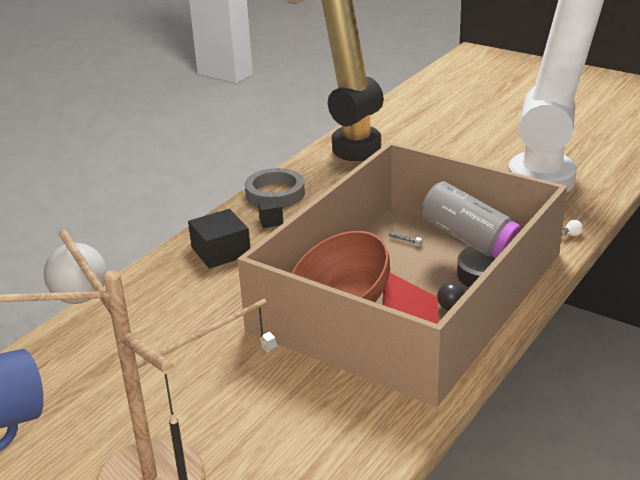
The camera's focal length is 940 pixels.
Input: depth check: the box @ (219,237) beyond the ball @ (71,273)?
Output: Yes
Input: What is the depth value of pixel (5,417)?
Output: 0.87 m
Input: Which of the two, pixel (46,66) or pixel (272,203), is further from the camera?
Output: Pixel (46,66)
